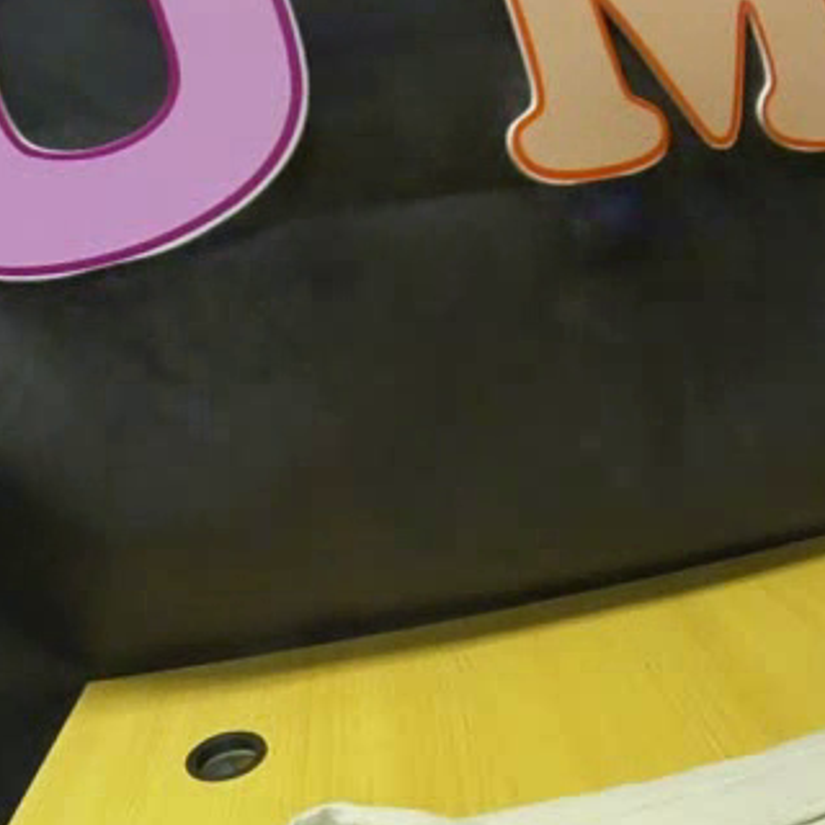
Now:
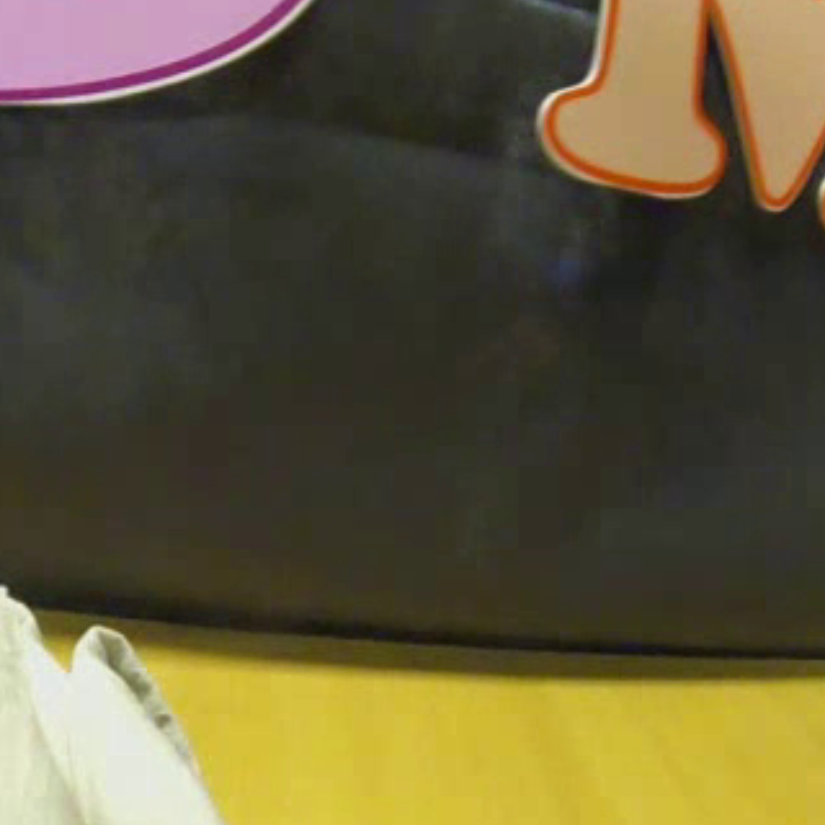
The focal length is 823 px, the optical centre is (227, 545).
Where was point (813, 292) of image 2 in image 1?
[790, 197]
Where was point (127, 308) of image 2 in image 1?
[264, 393]
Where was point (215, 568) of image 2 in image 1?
[404, 578]
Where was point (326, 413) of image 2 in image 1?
[446, 430]
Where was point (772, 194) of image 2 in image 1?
[718, 135]
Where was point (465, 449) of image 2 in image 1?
[564, 425]
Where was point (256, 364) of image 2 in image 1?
[378, 408]
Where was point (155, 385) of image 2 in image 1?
[307, 446]
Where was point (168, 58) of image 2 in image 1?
[222, 193]
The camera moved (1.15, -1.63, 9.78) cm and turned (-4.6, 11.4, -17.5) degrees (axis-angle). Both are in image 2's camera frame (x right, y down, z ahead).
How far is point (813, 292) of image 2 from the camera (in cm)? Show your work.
Match in image 1: (790, 197)
Lens distortion: too large to triangulate
Depth ≈ 37.2 cm
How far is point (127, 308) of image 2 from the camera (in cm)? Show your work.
Match in image 1: (264, 393)
Lens distortion: too large to triangulate
Depth ≈ 38.4 cm
